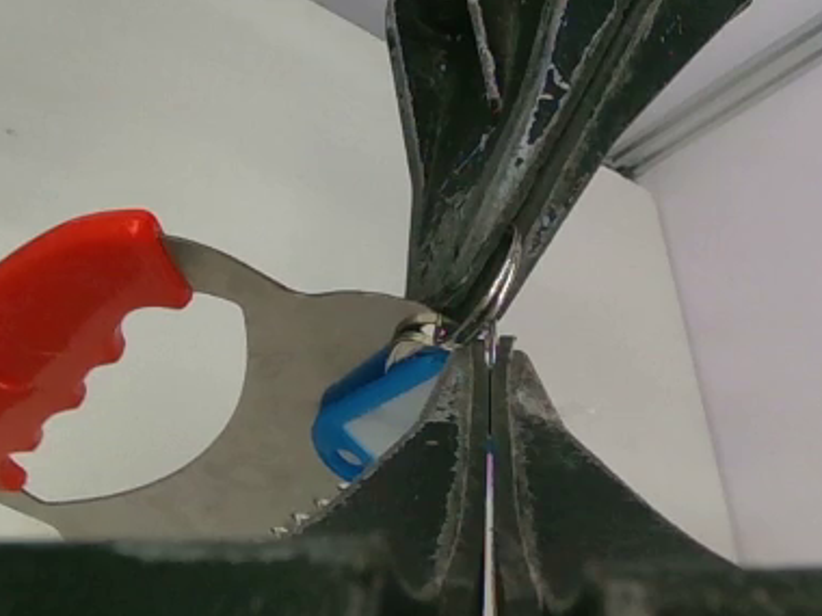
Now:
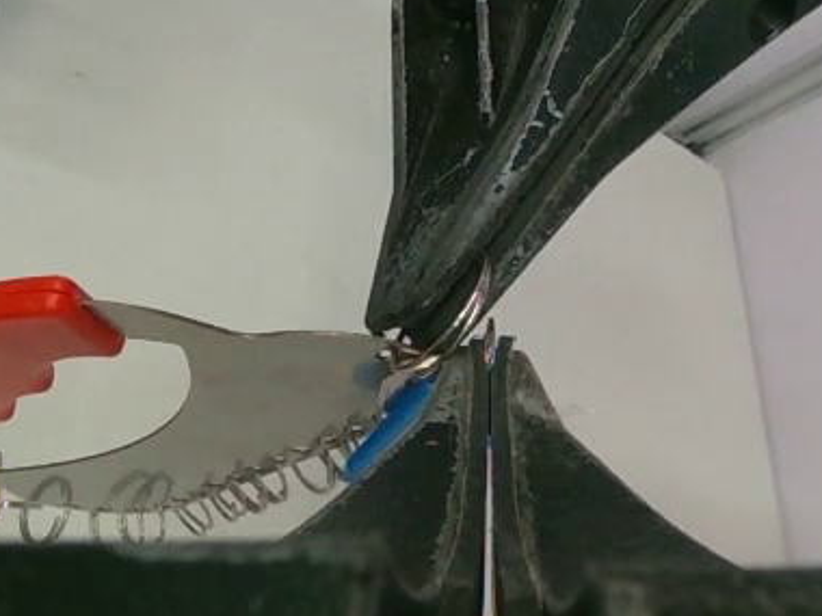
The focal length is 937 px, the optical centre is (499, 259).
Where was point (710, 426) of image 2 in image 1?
[658, 439]
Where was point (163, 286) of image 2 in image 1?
hidden
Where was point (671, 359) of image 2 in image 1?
[615, 376]
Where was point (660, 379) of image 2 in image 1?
[606, 396]
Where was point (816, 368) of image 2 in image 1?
[756, 375]
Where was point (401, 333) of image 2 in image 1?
moved
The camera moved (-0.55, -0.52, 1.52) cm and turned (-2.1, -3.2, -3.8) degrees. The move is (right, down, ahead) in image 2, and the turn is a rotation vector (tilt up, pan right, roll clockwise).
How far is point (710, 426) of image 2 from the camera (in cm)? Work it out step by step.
Match in image 1: (658, 439)
Lens distortion: small
With the camera's turn undone = (658, 439) rotated by (2.1, 3.2, 3.8) degrees = (700, 417)
Parallax in x = 700 − 710 = -10 px
Pixels from centre = 700 − 499 = 201 px
Depth = (focal length × move right − pixels from centre × move ahead) ÷ parallax = (937 × (-0.55) − 201 × 1.52) ÷ (-10) = (-515.35 − 305.52) ÷ (-10) = -820.87 ÷ (-10) = 82.1 cm
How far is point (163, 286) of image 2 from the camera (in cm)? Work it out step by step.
Match in image 1: hidden, so can't triangulate
Depth by eye ≈ 48.6 cm
